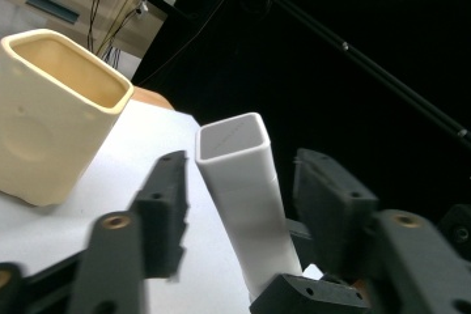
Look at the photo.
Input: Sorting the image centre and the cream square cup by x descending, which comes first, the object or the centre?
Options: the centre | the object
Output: the centre
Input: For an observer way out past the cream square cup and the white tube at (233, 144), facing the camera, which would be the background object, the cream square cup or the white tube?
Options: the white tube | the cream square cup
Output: the white tube
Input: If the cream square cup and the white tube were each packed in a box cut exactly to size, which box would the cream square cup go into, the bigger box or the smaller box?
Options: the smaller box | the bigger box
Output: the bigger box
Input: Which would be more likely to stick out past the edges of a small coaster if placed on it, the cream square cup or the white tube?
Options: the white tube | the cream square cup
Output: the cream square cup
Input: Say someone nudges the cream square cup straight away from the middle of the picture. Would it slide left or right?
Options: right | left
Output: left
